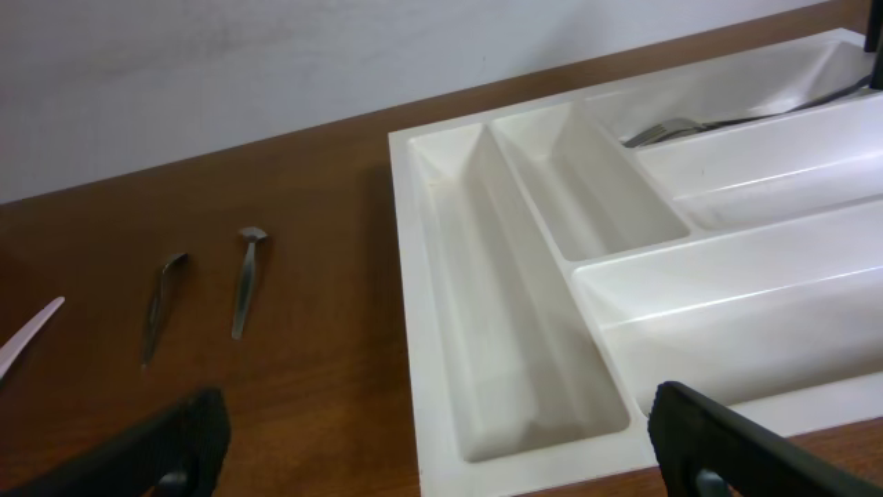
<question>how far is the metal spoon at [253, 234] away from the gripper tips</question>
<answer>363 mm.</answer>
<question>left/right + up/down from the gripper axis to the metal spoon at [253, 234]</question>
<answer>175 mm left, then 95 mm down.</answer>
